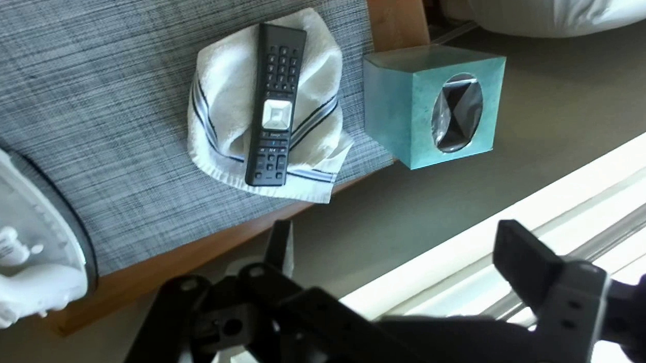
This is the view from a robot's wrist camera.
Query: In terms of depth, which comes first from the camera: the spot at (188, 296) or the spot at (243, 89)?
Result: the spot at (188, 296)
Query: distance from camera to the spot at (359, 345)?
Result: 77 mm
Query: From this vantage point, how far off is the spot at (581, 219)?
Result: 563 mm
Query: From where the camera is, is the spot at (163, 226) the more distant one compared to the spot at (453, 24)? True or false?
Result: false
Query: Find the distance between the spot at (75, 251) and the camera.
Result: 457 mm
